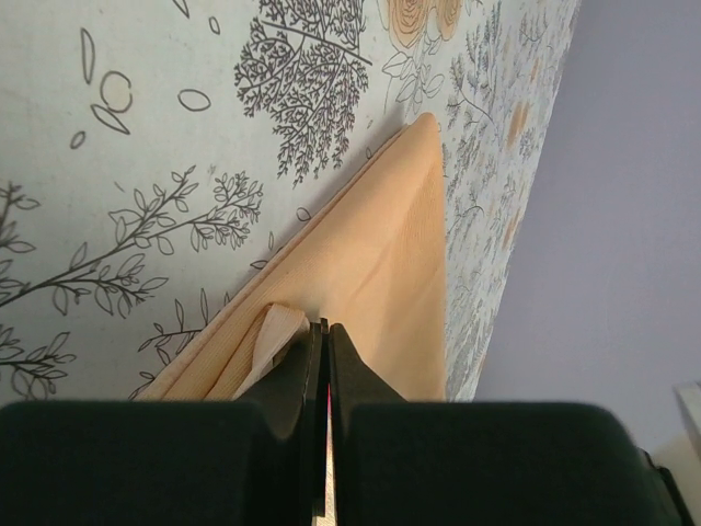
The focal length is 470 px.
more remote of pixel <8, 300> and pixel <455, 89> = Pixel <455, 89>.
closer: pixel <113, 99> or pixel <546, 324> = Pixel <113, 99>.
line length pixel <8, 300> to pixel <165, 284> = 0.030m.
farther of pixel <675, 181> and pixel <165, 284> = Pixel <675, 181>.
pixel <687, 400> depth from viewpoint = 0.200m.
